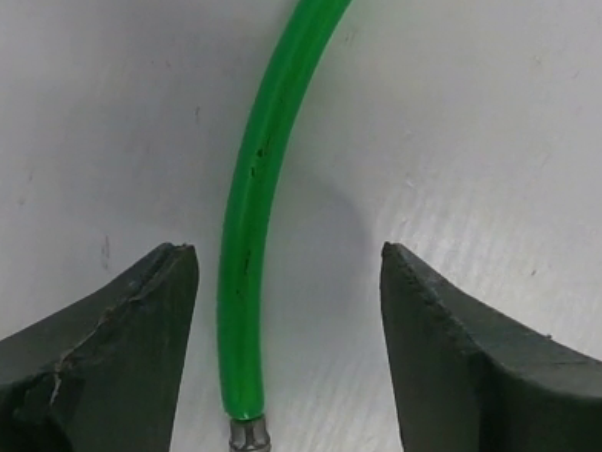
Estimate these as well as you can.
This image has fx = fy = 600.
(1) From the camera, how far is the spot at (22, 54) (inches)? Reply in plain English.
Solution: The spot at (22, 54) appears at a camera distance of 6.0 inches.
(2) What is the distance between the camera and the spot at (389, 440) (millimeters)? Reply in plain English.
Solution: The z-distance from the camera to the spot at (389, 440) is 176 millimeters.
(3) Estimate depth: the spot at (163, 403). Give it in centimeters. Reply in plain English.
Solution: In this image, the depth of the spot at (163, 403) is roughly 12.4 centimeters.
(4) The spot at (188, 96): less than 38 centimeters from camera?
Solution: yes
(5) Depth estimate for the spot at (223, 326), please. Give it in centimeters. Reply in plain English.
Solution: The z-distance from the camera to the spot at (223, 326) is 16.2 centimeters.
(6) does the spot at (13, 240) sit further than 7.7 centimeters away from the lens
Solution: yes
